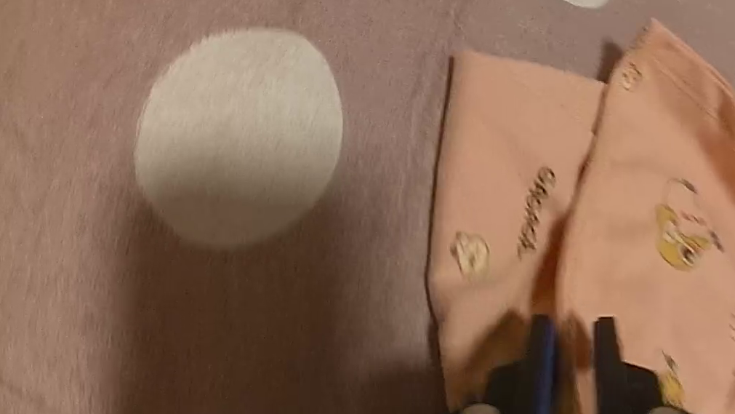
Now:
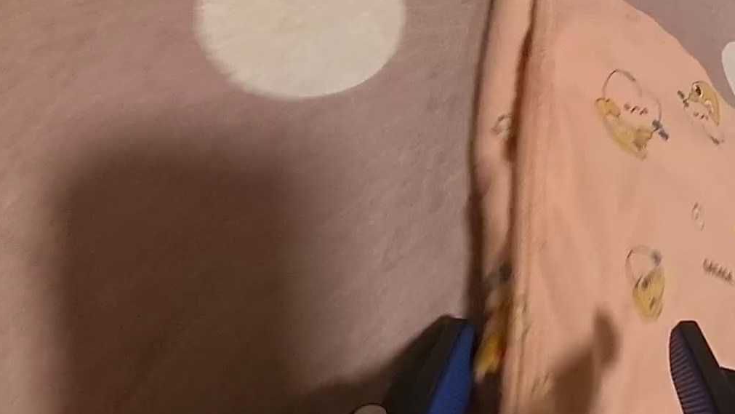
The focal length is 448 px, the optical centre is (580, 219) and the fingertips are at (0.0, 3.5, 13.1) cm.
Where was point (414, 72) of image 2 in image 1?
[357, 192]
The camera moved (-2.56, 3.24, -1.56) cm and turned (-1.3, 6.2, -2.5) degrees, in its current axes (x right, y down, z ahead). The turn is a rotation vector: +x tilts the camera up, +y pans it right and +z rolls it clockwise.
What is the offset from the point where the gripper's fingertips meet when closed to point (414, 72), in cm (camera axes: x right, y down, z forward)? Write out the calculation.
Same point in image 1: (357, 192)
Lens distortion: large, but it mostly cancels out here
Corrected for the turn = (357, 192) rotated by (1.3, -6.2, 2.5) degrees = (294, 168)
Parallax in x = 294 − 414 = -120 px
Pixels from centre = 294 − 580 = -286 px
Depth = (focal length × move right − pixels from centre × move ahead) / parallax = (448 × (-2.56) − (-286) × (-1.56)) / (-120) = (-1146.88 − 446.16) / (-120) = -1593.04 / (-120) = 13.3 cm
Right of the camera ≈ -5.4 cm
Down from the camera ≈ -4.8 cm
From the fingertips = (right, down, depth) − fingertips = (-5.4, -4.8, 13.3) − (0.0, 3.5, 13.1) = (-5.4, -8.3, 0.2) cm
Is that point where the fingertips would close? no
